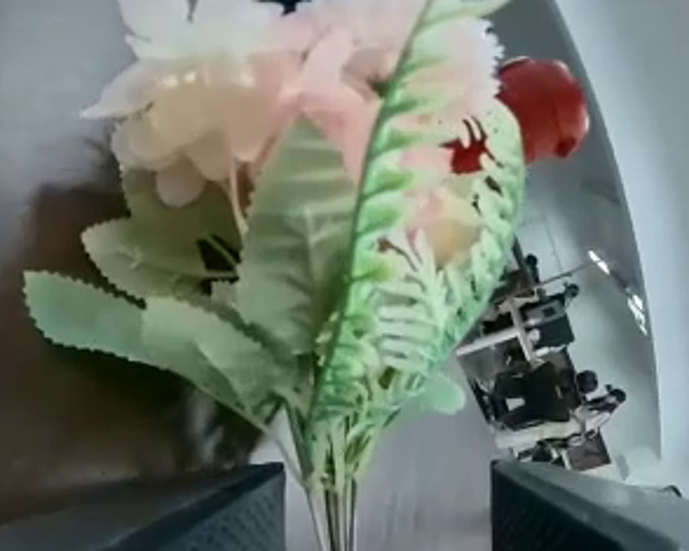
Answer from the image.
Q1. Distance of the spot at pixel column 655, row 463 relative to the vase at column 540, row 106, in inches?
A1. Roughly 227.3 inches

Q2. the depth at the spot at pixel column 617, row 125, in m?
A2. Roughly 2.379 meters

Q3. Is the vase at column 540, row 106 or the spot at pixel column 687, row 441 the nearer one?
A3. The vase at column 540, row 106

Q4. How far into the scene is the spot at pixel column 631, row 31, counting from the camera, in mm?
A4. Roughly 1998 millimeters

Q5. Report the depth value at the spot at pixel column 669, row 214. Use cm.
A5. Roughly 245.1 centimeters

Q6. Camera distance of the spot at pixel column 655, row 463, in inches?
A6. Roughly 131.5 inches

